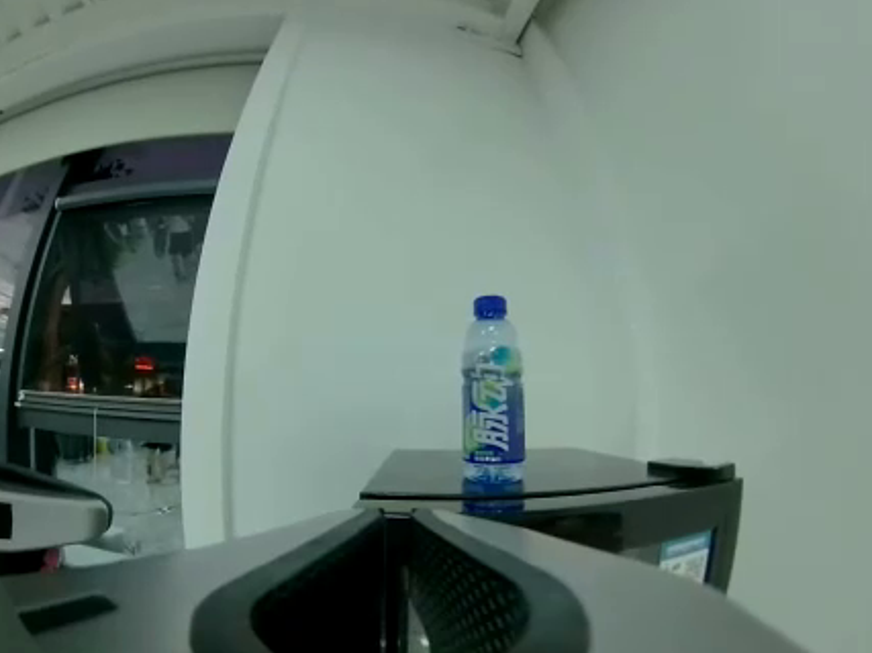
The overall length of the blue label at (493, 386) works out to 5 in.
